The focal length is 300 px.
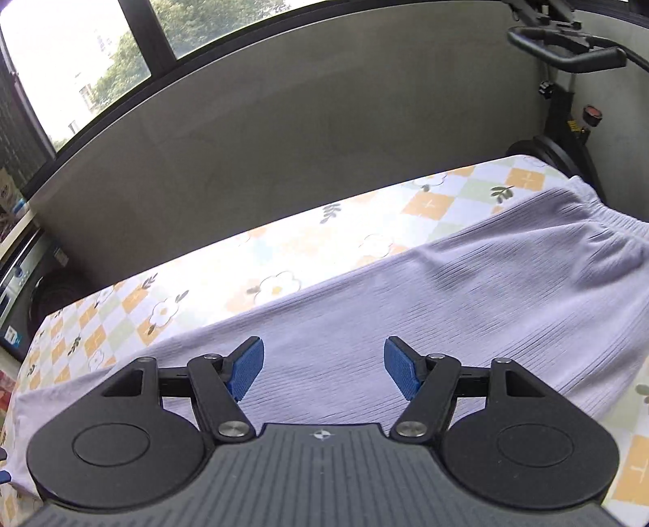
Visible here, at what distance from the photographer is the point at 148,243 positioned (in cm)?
113.0

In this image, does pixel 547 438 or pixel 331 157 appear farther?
pixel 331 157

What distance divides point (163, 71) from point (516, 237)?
46.54 inches

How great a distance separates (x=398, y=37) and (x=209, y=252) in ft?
2.786

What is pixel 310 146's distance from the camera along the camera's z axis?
953 mm

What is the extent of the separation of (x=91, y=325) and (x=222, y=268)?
305 millimetres

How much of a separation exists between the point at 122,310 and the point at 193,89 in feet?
2.404

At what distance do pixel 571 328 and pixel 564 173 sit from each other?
0.689 m

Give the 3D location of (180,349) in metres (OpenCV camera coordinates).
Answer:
(-0.155, 0.091, 0.297)

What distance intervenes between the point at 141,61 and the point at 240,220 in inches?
30.48

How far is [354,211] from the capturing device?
1.324 ft

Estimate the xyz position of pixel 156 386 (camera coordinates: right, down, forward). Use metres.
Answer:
(-0.046, 0.033, 0.070)

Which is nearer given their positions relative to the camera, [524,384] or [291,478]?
[291,478]

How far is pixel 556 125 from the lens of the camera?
0.561 m

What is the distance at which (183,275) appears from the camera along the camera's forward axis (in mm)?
431

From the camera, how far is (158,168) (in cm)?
93.9

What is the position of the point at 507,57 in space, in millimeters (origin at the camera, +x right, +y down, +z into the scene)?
(659, -745, 726)

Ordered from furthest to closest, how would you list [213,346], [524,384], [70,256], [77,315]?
[70,256] → [77,315] → [213,346] → [524,384]

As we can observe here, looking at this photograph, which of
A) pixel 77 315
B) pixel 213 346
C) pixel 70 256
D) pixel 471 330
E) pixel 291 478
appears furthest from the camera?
pixel 70 256

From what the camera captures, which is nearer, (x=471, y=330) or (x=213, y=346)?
(x=471, y=330)

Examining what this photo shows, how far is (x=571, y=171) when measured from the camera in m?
0.557

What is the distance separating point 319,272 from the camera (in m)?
0.342

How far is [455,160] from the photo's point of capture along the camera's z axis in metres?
1.009
